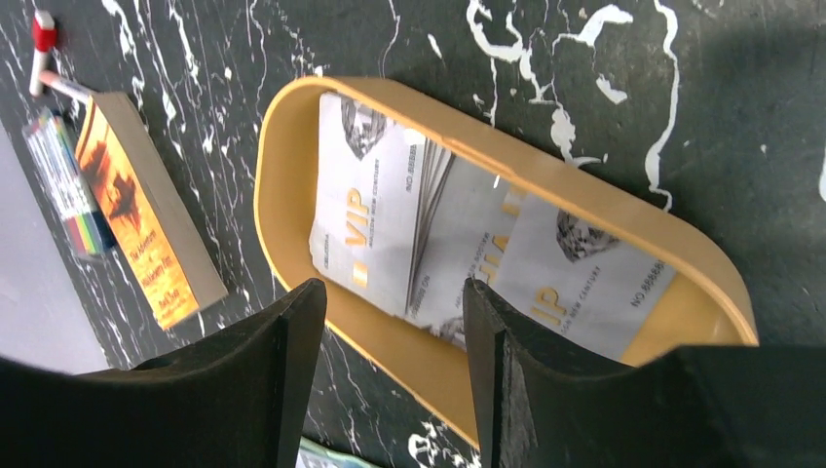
How far are the pincers' tips from the tan tray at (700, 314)? Use a full sentence. From the end effector fingertips to the tan tray it is 10.1 centimetres.
